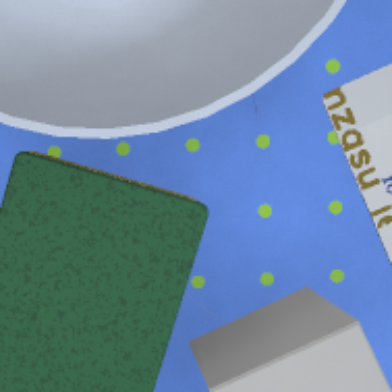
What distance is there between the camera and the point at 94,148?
7.94 inches

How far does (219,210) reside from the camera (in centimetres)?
21.3

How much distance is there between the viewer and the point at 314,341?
0.177 m

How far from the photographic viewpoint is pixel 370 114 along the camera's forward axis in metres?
0.219

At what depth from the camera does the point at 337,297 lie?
22.4cm

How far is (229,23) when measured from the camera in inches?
7.41

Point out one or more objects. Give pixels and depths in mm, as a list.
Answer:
- sponge [73, 314]: 175 mm
- block [291, 376]: 176 mm

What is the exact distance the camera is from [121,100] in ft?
0.567
